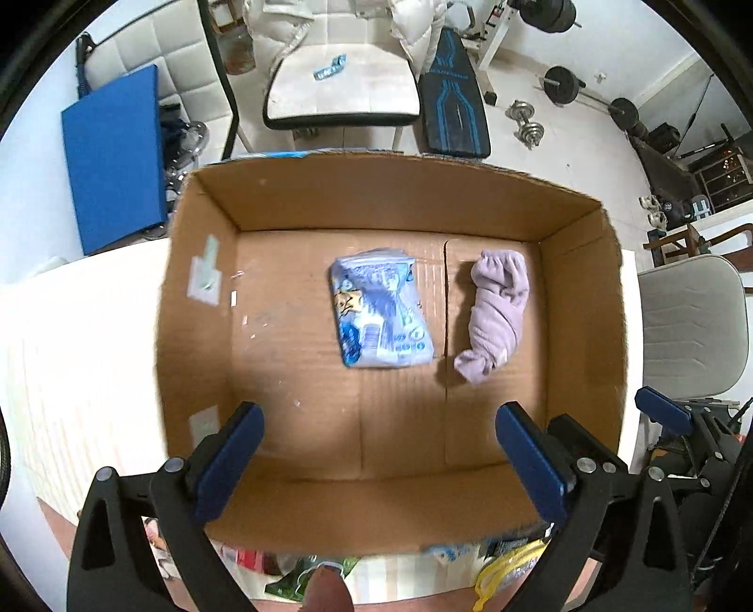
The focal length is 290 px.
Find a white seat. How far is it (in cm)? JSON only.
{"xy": [339, 90], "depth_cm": 58.2}
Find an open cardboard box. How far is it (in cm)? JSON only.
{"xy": [198, 330], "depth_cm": 16.8}
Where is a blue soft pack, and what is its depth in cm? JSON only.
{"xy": [380, 314], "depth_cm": 21.1}
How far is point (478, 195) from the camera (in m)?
0.19
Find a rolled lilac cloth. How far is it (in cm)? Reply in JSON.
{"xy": [497, 313], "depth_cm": 20.6}
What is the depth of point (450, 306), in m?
0.24
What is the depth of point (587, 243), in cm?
19.9
